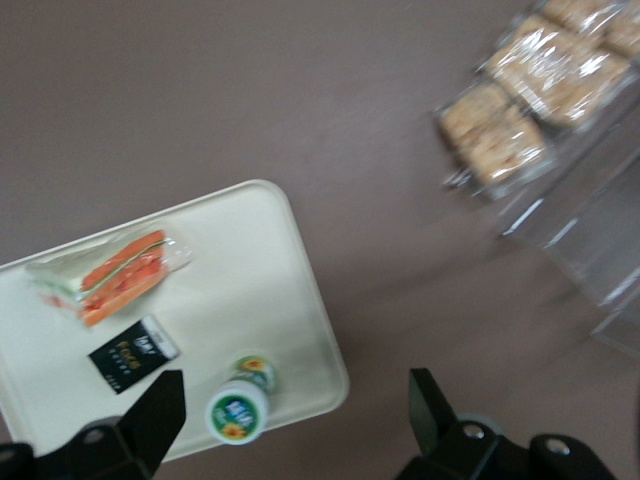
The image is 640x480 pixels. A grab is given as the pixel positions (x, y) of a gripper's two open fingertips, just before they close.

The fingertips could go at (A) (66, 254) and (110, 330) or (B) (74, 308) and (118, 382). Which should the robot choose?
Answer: A

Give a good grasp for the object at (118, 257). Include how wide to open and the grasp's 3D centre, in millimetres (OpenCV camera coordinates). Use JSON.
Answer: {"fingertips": [[72, 253], [102, 331]], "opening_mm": 76, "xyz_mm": [-216, 48, 349]}

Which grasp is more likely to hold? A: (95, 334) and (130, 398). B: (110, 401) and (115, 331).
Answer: A

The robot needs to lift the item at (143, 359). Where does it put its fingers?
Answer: [[99, 331], [167, 376]]

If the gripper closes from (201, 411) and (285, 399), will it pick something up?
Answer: Yes

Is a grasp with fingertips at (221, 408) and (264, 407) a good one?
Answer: No

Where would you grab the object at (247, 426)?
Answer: [[207, 385], [277, 416]]

